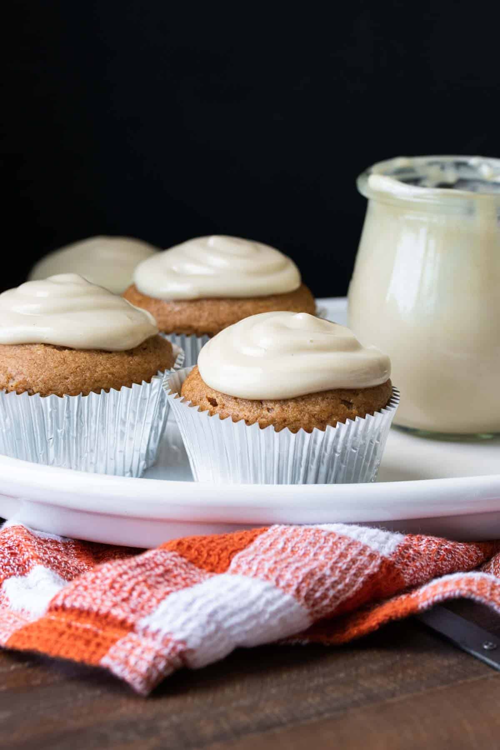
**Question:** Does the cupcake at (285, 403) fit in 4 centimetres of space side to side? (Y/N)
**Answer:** N.

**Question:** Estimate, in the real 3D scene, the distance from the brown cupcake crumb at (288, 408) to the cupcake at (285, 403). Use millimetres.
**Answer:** 2 millimetres.

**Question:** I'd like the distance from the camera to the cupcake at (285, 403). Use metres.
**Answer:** 0.450 metres.

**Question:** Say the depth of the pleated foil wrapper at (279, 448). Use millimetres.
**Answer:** 455 millimetres.

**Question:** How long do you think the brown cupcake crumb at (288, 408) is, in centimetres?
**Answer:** 6.3 centimetres.

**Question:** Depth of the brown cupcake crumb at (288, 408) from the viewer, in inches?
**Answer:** 17.7 inches.

